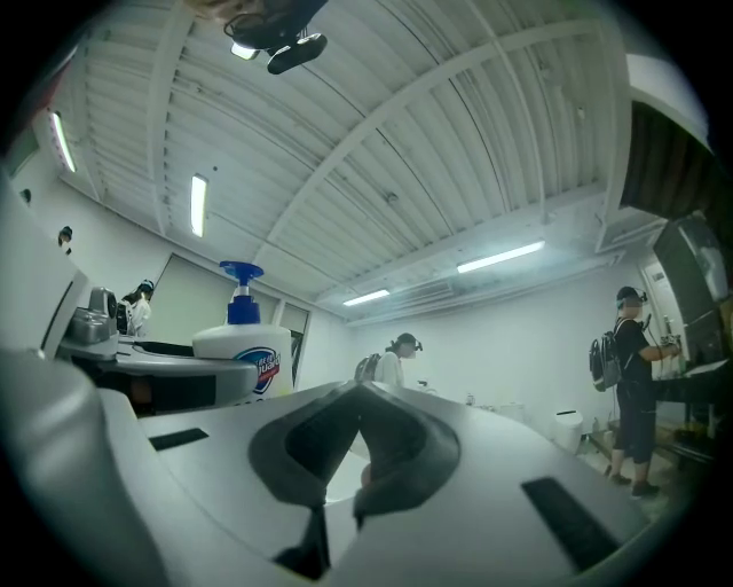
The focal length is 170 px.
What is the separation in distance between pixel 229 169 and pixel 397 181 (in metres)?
1.849

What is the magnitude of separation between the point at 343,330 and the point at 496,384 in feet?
12.213

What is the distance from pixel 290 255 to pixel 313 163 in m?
1.348

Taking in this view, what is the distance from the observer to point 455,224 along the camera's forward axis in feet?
6.262

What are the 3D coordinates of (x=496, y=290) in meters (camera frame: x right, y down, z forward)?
(2.144, -0.079, 2.419)

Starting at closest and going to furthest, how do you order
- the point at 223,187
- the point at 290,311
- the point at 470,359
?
1. the point at 223,187
2. the point at 470,359
3. the point at 290,311

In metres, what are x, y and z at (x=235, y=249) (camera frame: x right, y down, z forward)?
(-2.329, -0.834, 2.661)

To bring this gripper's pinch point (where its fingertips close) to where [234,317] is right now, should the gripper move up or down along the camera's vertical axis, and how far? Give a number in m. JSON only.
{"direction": "up", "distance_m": 0.034}

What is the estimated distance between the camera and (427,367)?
10.415 ft

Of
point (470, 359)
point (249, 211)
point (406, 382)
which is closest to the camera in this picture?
point (249, 211)

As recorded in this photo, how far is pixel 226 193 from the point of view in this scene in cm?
164.3

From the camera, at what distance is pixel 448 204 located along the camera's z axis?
169.2 cm

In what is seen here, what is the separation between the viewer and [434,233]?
2089mm

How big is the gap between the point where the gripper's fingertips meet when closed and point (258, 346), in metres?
0.077

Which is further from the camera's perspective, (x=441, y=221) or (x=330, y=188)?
(x=441, y=221)

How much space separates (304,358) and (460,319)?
3.453m

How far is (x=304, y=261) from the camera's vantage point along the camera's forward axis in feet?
8.512

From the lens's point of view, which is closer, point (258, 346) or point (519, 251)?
point (258, 346)

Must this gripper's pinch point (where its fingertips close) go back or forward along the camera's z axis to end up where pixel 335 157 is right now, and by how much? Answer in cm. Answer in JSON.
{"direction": "forward", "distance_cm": 110.1}

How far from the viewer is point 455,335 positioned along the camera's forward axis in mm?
3043

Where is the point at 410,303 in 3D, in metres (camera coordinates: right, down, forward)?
(0.932, 0.157, 3.427)

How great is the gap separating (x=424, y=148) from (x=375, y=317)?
3391 millimetres

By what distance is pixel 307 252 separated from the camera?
2.683 metres

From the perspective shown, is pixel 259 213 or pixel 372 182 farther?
pixel 259 213

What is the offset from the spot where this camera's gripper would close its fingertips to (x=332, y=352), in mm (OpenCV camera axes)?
(-804, 1411, 4185)

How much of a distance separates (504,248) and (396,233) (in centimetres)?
161.1

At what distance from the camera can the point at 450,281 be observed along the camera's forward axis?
285.7cm
